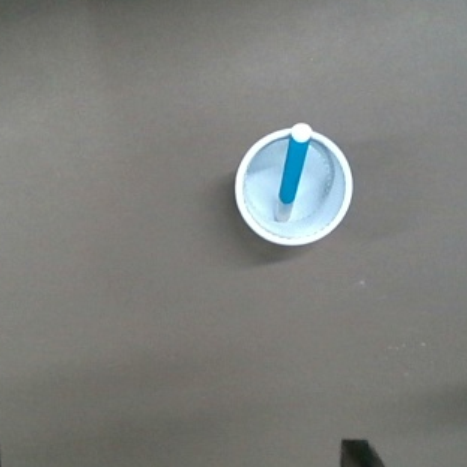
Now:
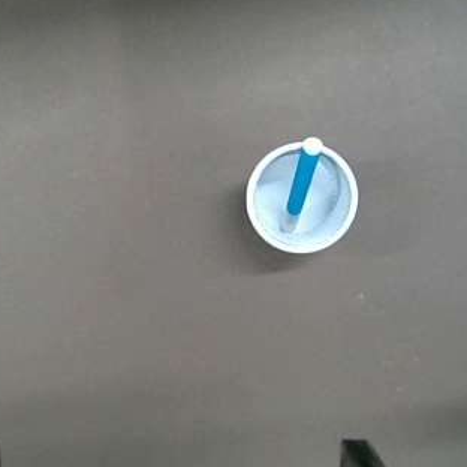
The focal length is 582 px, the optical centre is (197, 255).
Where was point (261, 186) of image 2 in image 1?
[251, 175]
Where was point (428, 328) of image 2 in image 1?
[433, 311]
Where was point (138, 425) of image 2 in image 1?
[141, 428]
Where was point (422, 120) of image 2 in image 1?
[416, 94]
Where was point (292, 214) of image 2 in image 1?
[285, 203]
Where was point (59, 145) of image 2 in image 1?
[38, 146]
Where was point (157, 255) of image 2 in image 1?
[149, 253]
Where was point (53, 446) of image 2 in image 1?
[56, 454]
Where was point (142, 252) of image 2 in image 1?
[133, 251]
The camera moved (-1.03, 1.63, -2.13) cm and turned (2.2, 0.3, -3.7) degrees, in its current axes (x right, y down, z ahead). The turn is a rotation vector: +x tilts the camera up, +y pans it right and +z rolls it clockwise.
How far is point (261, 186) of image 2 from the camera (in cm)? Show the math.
Same point in image 1: (251, 175)
Lens distortion: small
Corrected for the turn = (251, 175) rotated by (-2.2, -0.3, 3.7) degrees = (252, 201)
Disparity in y = 201 - 186 = 15 px
Pixels from centre = 201 - 255 = -54 px
Depth = (focal length * move down - pixels from centre * move ahead) / disparity = (582 * 1.63 - (-54) * (-2.13)) / 15 = (948.66 - 115.02) / 15 = 833.64 / 15 = 55.6 cm
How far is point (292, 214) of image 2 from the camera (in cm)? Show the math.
Same point in image 1: (285, 203)
Lens distortion: small
Corrected for the turn = (285, 203) rotated by (-2.2, -0.3, 3.7) degrees = (284, 231)
Disparity in y = 231 - 214 = 17 px
Pixels from centre = 231 - 255 = -24 px
Depth = (focal length * move down - pixels from centre * move ahead) / disparity = (582 * 1.63 - (-24) * (-2.13)) / 17 = (948.66 - 51.12) / 17 = 897.54 / 17 = 52.8 cm
